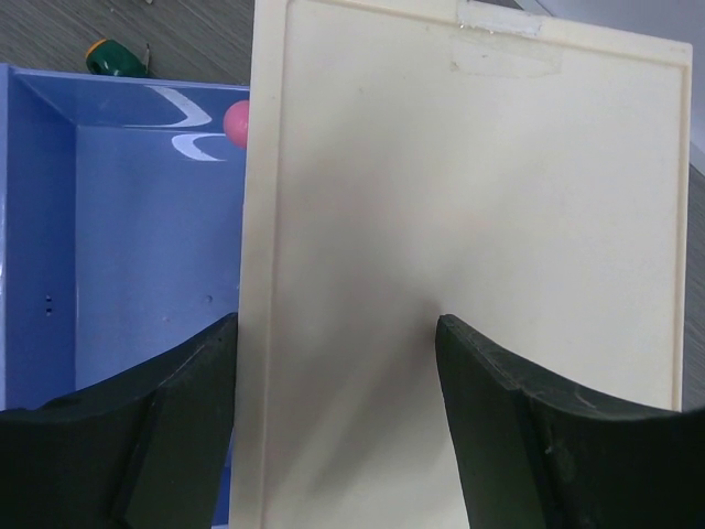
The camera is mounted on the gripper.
The point at [159, 172] sits 0.300 meters from the camera.
A straight line from the point at [203, 389] to the point at [159, 172] would be 0.239 meters long.
Looking through the camera, the point at [294, 343] is about 0.136 meters away.
